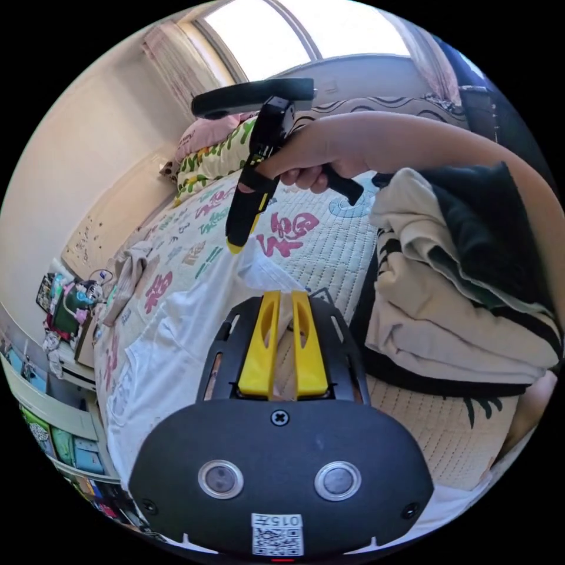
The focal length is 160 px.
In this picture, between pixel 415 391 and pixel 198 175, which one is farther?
pixel 198 175

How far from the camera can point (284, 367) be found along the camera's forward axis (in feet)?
0.582

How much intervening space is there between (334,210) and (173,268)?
0.453 m

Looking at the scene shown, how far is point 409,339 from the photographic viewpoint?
9.6cm

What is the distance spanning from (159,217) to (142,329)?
1.300 m

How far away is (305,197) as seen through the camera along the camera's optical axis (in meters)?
0.359

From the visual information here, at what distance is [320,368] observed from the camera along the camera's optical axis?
0.068 metres

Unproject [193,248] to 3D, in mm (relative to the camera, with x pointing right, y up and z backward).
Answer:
(-259, 110, -424)

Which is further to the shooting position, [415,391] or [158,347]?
[158,347]

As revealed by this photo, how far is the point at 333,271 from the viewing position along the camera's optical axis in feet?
0.744

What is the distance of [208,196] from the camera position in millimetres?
737

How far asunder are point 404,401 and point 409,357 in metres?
0.069

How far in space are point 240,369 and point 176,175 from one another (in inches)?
83.70

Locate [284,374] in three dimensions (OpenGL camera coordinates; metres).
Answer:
(0.000, -0.099, -0.173)

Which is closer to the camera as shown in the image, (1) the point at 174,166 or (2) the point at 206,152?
(2) the point at 206,152

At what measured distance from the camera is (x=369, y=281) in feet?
0.637

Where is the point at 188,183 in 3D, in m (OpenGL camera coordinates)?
(-0.765, 0.824, -1.023)

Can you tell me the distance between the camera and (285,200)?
1.244 ft

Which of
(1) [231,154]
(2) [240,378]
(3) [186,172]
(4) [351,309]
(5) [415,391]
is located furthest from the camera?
(3) [186,172]

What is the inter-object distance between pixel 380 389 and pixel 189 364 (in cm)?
26.3

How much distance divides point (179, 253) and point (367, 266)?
51.9cm

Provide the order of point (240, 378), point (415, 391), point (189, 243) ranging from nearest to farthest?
point (240, 378) < point (415, 391) < point (189, 243)

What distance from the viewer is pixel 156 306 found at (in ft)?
1.175
